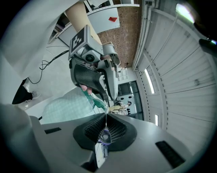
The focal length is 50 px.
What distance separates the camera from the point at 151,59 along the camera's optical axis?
1.745 metres

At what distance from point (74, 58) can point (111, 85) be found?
113mm

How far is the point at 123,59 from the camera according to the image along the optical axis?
9.451ft

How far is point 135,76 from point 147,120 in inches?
138.90

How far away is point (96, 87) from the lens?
14.0 centimetres

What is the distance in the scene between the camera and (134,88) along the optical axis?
152.72 inches

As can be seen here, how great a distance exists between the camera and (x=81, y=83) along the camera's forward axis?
11.5cm

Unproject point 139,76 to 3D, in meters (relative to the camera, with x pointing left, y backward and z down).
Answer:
(-2.545, -3.591, -0.936)

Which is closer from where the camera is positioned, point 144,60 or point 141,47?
point 141,47

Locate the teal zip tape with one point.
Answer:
(94, 100)

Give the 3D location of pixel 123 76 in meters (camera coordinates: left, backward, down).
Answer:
(-1.216, -3.646, -0.907)

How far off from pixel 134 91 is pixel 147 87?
1.151 m

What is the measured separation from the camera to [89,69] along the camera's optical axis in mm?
134

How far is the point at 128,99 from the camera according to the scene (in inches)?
152.74

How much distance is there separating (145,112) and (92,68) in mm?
4443

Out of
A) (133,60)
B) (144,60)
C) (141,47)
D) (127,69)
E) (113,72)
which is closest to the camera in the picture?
(113,72)

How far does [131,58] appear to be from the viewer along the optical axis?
284.7 cm

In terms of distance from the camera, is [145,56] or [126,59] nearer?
[145,56]
